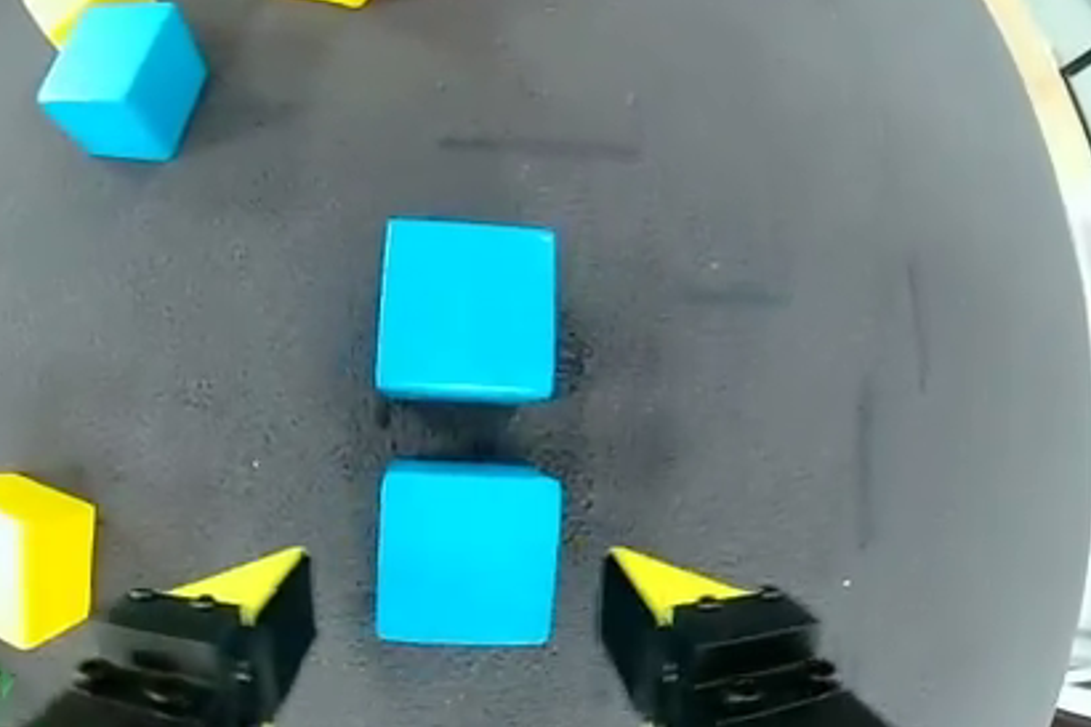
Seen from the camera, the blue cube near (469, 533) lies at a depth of 8.8 centimeters.
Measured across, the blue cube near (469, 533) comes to 2.9 centimeters.
